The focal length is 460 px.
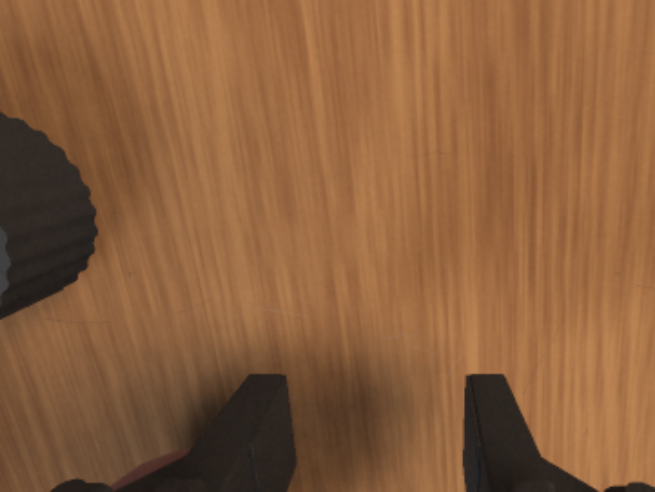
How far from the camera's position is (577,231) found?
109mm

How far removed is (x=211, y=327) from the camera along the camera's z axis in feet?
0.452

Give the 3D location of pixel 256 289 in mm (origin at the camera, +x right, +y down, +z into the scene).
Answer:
(-18, 12, 132)

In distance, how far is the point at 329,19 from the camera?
0.109 metres

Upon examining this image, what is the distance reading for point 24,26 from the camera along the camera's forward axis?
4.91 inches

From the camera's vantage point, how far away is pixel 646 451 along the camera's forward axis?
0.121 meters

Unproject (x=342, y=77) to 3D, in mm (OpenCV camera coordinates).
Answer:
(4, -40, 112)

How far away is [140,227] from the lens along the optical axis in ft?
0.438

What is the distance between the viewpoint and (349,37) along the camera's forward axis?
109 mm

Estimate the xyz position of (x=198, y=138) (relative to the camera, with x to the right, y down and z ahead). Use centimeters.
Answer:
(-3.1, -2.6, 12.3)

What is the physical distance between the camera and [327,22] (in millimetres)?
110

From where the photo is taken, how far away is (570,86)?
0.332 ft
